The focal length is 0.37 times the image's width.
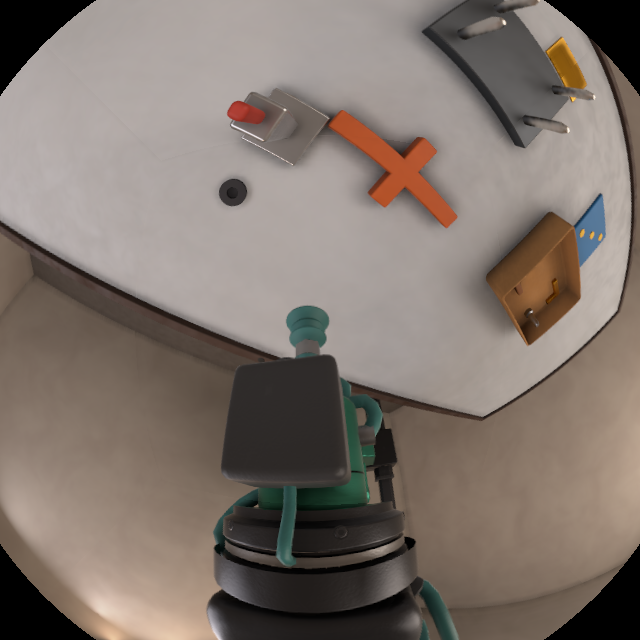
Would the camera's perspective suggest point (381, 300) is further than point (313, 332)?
Yes

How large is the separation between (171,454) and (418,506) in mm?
2251

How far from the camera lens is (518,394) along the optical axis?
2.254 ft

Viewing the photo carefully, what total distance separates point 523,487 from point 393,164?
2.279 metres

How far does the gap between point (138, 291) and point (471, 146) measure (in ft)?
1.484

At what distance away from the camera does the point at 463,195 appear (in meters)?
0.201

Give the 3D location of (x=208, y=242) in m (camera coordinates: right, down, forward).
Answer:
(-0.124, -0.086, 0.232)

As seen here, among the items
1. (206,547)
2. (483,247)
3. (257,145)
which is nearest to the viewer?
(257,145)

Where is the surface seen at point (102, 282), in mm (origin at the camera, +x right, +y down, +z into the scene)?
(-325, -56, 242)

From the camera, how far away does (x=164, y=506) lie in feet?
2.794

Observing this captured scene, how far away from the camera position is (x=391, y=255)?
25.8 cm

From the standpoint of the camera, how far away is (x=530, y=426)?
4.004 feet

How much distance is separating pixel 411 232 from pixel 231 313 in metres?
0.251

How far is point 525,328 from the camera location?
354 mm

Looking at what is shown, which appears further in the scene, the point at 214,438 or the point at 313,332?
the point at 214,438

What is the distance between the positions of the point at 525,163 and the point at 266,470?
35.7 cm

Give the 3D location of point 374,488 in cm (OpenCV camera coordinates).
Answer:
(51.5, 159.2, 178.8)

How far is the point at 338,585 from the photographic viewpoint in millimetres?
28

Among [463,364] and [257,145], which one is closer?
[257,145]

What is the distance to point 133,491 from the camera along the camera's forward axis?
0.789 meters

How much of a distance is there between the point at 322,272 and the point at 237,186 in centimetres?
13.6

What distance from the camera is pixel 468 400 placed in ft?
2.015

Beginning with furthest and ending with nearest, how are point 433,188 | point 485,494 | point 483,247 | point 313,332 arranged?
point 485,494
point 483,247
point 433,188
point 313,332
